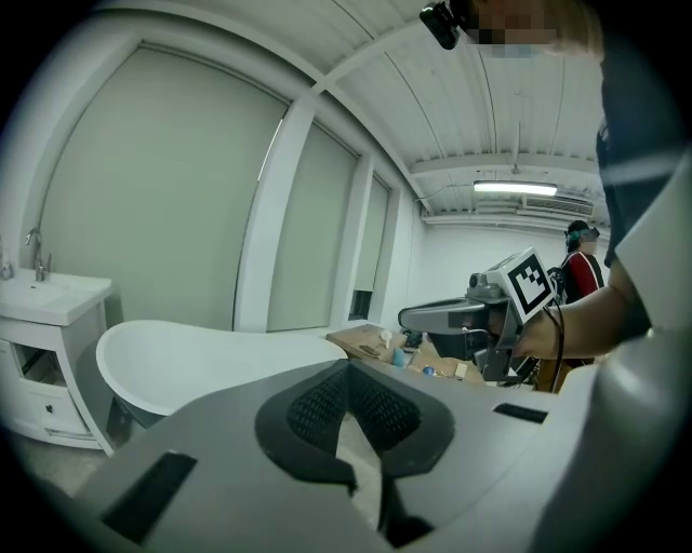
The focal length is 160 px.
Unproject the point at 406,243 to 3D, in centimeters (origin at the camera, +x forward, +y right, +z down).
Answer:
(259.4, 100.8, -56.0)

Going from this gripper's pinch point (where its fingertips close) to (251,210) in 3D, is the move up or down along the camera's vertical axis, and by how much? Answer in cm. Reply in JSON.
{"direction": "up", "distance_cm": 53.8}

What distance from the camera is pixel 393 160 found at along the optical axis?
6.502 ft

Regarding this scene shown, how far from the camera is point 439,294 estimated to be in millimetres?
3000

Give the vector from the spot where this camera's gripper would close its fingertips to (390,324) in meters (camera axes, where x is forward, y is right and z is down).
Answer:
(2.460, 0.738, 0.730)

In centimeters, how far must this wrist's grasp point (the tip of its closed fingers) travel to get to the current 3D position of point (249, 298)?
112.1

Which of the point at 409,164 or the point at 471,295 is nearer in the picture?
the point at 471,295

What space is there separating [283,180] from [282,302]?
3.250 feet

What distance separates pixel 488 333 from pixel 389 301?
2.326 meters

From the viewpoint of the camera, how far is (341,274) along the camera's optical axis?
5.746ft

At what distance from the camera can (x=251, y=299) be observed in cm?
102.2

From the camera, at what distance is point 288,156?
104.4cm

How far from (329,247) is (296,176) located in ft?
2.460

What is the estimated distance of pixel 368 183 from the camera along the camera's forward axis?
5.552 feet

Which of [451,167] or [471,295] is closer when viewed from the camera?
[471,295]

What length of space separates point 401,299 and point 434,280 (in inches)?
38.38

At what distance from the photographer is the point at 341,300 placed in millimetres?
1728

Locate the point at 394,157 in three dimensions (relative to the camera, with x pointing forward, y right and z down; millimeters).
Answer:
(1787, 630, -1557)

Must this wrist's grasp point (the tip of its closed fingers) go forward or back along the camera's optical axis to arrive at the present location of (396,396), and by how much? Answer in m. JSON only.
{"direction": "back", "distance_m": 0.046}

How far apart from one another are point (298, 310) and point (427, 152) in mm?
2537

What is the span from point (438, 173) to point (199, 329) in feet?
9.711

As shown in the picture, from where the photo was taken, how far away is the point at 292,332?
1456 mm

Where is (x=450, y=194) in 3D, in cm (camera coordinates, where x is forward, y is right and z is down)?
(251.0, 192.6, -151.4)

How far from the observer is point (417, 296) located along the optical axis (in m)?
3.258

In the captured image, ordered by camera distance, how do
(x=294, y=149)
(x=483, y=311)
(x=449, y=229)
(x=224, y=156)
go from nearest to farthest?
(x=483, y=311) < (x=224, y=156) < (x=294, y=149) < (x=449, y=229)

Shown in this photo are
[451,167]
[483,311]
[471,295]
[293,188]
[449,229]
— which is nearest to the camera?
[483,311]
